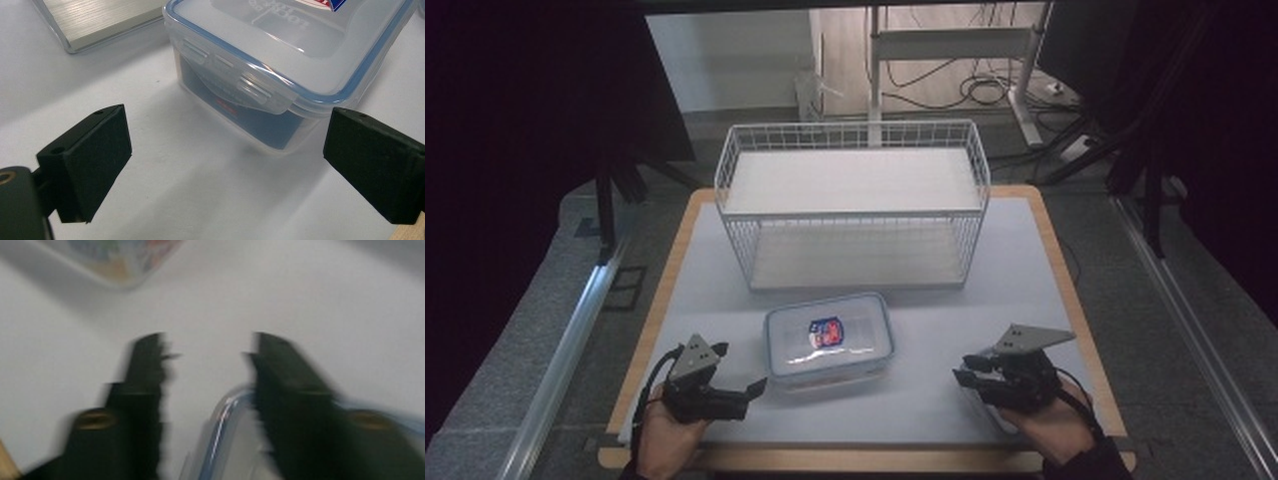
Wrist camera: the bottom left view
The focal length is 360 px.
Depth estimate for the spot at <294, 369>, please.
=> 8.7 centimetres
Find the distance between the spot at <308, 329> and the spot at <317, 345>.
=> 1.1 centimetres
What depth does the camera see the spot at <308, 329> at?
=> 20.3 centimetres
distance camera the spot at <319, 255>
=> 22.7 centimetres
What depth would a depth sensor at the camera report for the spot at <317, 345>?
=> 19.9 centimetres
